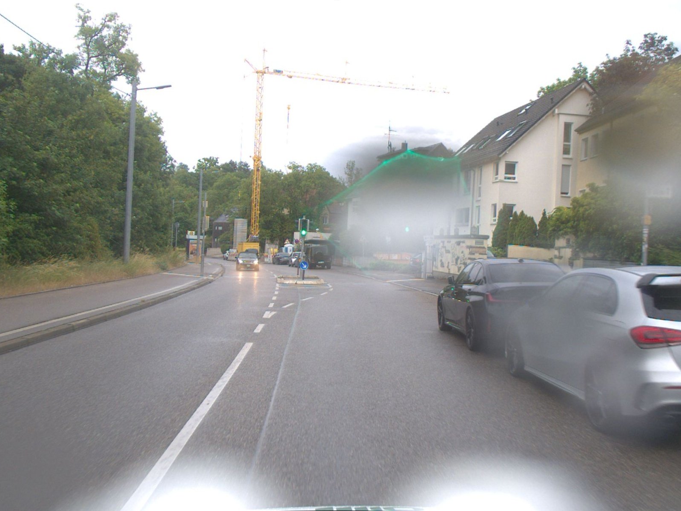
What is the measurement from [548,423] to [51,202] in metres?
22.7

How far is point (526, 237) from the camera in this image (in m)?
41.7

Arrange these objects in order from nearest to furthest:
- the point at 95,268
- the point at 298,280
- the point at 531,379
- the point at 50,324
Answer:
the point at 531,379, the point at 50,324, the point at 95,268, the point at 298,280

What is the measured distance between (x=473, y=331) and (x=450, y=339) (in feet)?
3.19

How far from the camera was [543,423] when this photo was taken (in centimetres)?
626

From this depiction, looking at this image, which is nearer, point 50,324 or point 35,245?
point 50,324

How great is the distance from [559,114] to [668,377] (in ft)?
149

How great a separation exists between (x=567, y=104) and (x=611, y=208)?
3355 centimetres

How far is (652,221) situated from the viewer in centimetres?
1561

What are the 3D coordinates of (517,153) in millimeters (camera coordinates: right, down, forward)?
(12163, -6657, 47270)

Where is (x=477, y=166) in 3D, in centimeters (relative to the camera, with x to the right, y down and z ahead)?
(1027, -633, 5151)

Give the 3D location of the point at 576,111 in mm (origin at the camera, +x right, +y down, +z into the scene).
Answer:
(16380, -9541, 47835)

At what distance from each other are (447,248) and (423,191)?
3678cm

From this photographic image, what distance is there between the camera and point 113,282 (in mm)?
25322

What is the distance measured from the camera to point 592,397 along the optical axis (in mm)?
6524

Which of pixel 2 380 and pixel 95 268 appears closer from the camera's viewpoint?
pixel 2 380

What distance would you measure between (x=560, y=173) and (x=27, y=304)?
39.4m

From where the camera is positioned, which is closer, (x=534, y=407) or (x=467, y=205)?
(x=534, y=407)

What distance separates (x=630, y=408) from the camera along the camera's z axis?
5.71 meters

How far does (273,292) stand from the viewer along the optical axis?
25.1 m

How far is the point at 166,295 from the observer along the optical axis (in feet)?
70.8

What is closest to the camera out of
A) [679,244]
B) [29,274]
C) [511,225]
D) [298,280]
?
[679,244]

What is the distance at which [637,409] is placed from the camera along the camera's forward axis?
18.6 ft
